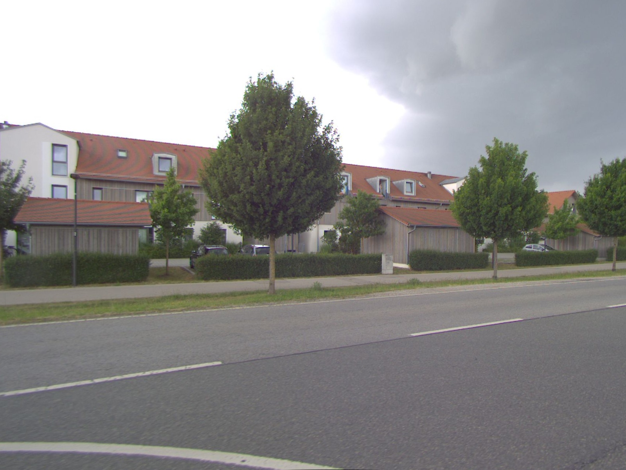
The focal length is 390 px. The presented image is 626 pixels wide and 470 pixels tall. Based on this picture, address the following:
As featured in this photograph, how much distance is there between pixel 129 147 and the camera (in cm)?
3440

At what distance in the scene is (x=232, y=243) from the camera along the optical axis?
109 feet

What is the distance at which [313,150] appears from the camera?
42.1 feet

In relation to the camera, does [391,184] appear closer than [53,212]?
No

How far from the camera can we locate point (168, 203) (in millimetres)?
21124

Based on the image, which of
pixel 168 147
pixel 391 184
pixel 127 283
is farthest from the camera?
pixel 391 184

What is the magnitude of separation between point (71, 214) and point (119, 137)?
66.3ft

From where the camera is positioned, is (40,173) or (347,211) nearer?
(347,211)

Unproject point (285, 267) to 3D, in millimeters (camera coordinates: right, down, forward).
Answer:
(-1392, 1646, 20297)

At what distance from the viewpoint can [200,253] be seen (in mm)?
18357

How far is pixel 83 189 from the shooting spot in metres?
30.0

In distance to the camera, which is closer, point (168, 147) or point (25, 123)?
point (25, 123)

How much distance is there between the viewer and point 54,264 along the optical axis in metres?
15.8

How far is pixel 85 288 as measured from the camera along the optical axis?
47.0 ft

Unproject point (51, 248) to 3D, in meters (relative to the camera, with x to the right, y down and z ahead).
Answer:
(-11.08, 0.56, 17.04)

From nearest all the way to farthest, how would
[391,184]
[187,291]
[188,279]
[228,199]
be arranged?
[228,199], [187,291], [188,279], [391,184]

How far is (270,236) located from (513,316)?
8.75 meters

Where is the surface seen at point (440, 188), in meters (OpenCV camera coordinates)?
(16.15, -5.59, 47.98)

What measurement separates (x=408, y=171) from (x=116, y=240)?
39262 millimetres

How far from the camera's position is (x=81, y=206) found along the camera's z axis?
18.7 metres

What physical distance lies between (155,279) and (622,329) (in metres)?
16.2

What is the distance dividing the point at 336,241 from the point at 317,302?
92.6ft

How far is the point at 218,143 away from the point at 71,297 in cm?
662
